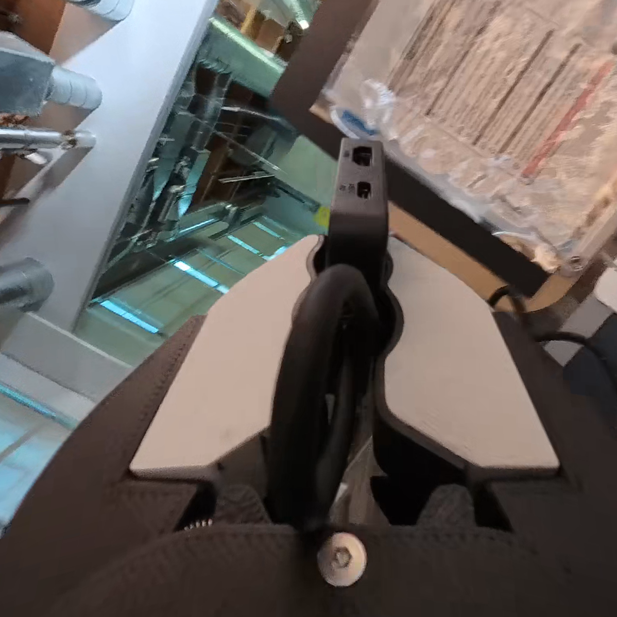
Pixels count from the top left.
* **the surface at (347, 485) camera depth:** 3193 millimetres
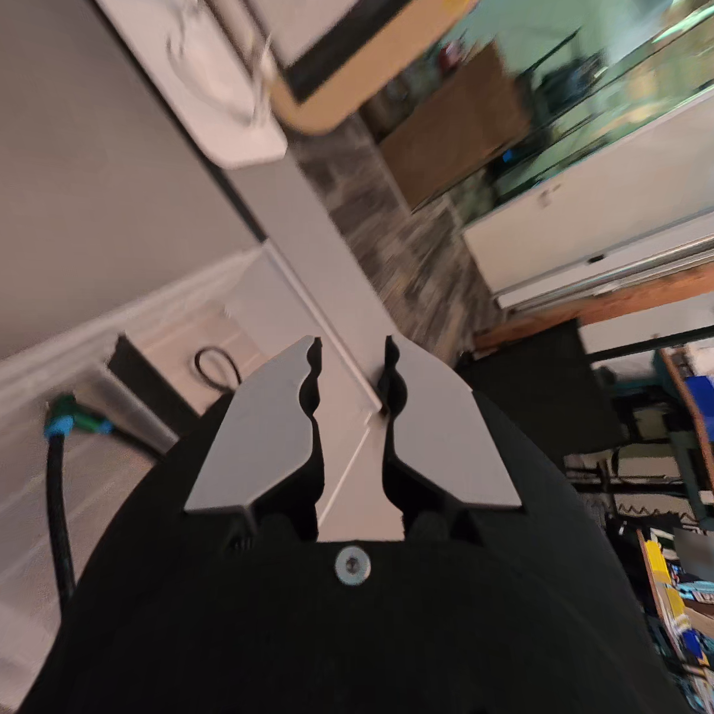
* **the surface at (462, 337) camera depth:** 2816 millimetres
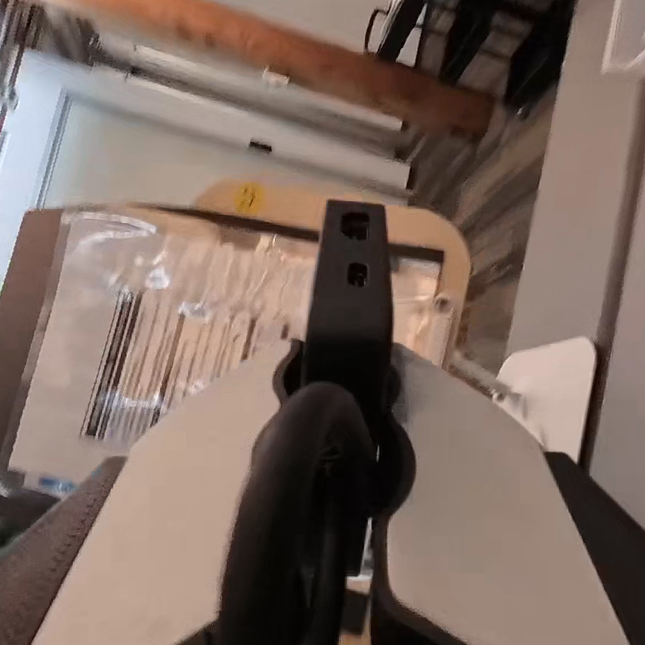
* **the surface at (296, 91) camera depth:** 4919 millimetres
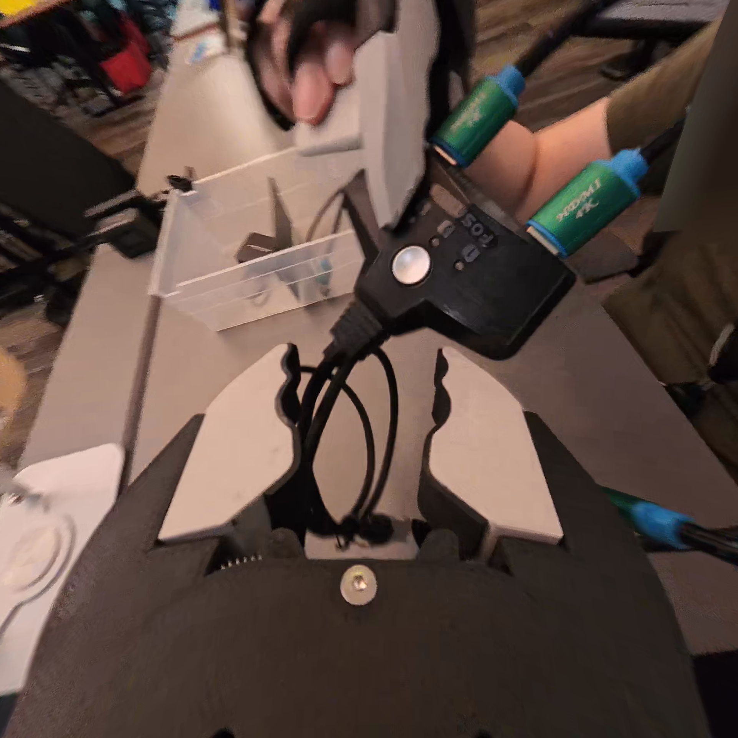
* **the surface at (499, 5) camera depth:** 2441 millimetres
